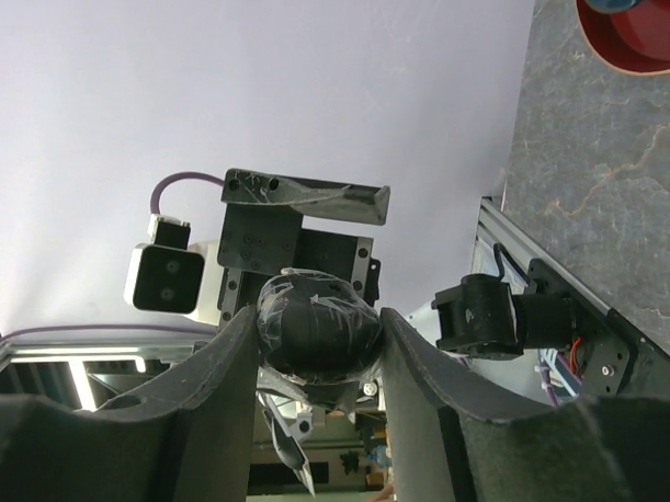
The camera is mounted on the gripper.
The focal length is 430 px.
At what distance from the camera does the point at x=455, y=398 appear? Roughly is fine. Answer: Roughly 7 cm.
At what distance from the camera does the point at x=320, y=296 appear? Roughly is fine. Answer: Roughly 14 cm.
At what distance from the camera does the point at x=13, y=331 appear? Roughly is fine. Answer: Roughly 83 cm.
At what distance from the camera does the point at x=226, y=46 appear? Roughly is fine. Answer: Roughly 63 cm.
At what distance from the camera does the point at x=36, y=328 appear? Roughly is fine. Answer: Roughly 83 cm.
